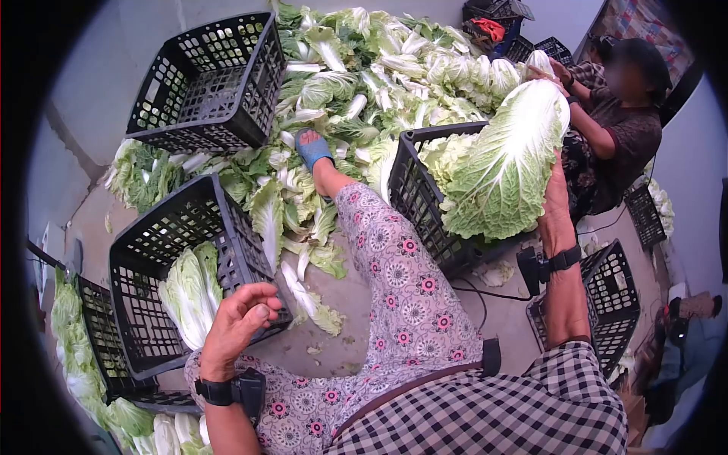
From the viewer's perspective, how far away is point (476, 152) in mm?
286

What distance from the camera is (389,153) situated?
2.459 feet

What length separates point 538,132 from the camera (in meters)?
0.247

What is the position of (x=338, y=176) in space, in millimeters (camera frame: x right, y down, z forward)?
(-121, -148, 608)

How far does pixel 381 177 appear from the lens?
72.3cm

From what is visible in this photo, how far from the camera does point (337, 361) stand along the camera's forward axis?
0.549 metres

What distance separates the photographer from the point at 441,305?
13.62 inches

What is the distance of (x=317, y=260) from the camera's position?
0.632m

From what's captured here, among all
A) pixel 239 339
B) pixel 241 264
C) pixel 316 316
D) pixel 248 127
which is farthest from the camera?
pixel 316 316

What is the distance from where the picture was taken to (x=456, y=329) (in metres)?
0.342

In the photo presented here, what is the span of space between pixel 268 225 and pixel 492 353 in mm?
625

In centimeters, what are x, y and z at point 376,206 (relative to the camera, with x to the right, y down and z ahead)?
(-1.3, -4.8, 44.2)

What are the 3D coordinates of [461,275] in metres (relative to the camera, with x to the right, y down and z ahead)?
(0.240, 0.134, 0.680)

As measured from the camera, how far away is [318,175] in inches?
24.14

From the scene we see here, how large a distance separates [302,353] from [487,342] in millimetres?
462

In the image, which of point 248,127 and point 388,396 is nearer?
point 388,396

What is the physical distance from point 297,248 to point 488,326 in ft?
2.085

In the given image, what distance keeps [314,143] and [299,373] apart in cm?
65.0

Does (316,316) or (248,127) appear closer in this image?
(248,127)

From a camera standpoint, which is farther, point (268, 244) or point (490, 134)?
point (268, 244)

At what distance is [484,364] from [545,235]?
230mm

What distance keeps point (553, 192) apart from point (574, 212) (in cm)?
67.1

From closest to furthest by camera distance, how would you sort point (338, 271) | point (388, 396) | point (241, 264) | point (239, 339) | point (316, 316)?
point (239, 339)
point (388, 396)
point (241, 264)
point (316, 316)
point (338, 271)
